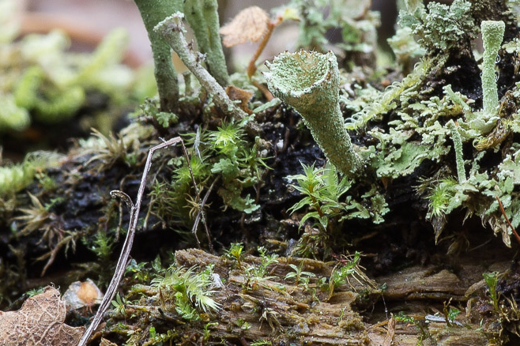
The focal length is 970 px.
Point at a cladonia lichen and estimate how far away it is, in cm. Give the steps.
Position in the image: (315, 101)
Edge pixels: (288, 51), (354, 172)
Size in pixels = √((354 - 288)² + (172 - 51)²) = 138 px
True size ≈ 1.3 cm
Distance from the camera = focal length × true size / size in pixels = 970 × 1.3 / 138 = 9.1 cm
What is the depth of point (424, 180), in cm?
9.5
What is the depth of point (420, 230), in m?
0.098
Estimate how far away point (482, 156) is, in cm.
9.4
